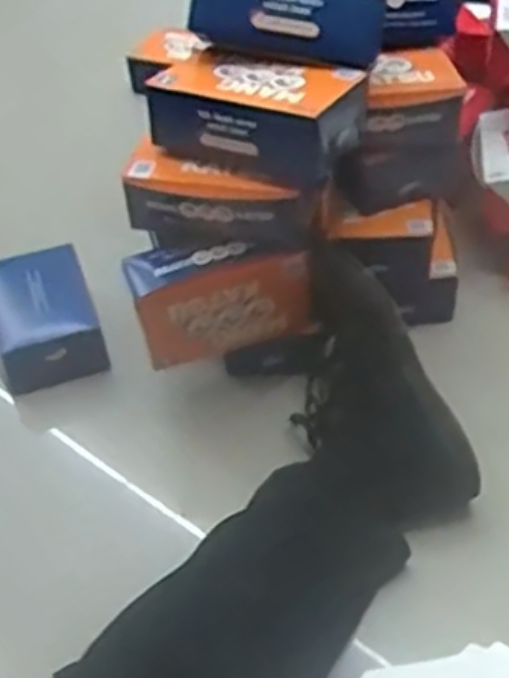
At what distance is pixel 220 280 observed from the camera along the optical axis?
0.899 meters

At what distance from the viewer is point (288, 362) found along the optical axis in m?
1.006

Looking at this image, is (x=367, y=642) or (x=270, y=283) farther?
(x=270, y=283)

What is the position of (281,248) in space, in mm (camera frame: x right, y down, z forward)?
(25, -85, 894)

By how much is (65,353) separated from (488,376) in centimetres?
45.7

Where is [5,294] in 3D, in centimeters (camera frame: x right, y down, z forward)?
(-28.4, -5.0, 107.1)

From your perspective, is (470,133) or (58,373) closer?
(58,373)

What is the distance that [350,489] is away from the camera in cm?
82.2

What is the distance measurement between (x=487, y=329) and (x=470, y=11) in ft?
1.529

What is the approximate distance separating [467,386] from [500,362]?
5.8 centimetres

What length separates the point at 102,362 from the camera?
1024 mm

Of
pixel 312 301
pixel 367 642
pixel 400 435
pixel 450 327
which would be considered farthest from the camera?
pixel 450 327

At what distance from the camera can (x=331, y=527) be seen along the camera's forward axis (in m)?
0.801

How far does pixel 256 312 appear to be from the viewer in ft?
3.054

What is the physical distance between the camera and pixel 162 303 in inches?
35.18

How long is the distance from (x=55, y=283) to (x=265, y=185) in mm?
312

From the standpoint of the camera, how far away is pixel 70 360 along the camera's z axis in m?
1.010

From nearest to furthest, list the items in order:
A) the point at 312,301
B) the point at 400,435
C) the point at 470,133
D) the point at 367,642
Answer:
the point at 367,642
the point at 400,435
the point at 312,301
the point at 470,133

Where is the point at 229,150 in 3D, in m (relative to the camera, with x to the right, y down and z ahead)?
(-0.023, -0.170, 0.861)

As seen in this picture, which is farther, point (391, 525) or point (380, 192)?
point (380, 192)

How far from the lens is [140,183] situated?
873 mm

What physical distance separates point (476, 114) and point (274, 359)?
1.406ft

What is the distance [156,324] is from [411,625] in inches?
14.60
